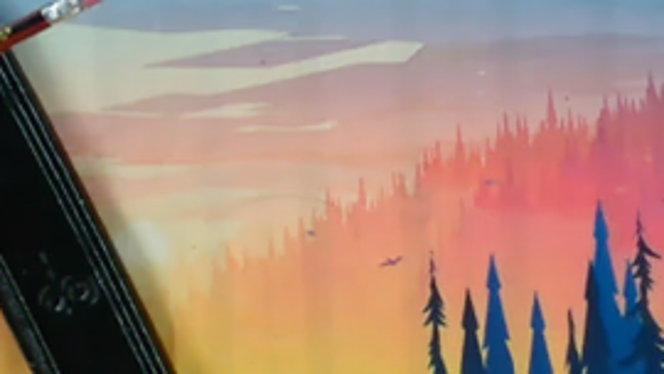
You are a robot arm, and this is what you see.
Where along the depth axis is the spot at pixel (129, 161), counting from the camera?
452 millimeters
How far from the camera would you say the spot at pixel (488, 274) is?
445 millimeters
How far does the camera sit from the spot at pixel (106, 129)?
452 millimeters
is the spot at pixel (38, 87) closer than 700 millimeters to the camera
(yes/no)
yes
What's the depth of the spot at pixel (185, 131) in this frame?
450 millimeters
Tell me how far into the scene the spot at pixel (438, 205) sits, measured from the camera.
445 millimeters
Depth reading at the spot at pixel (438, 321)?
447 millimeters
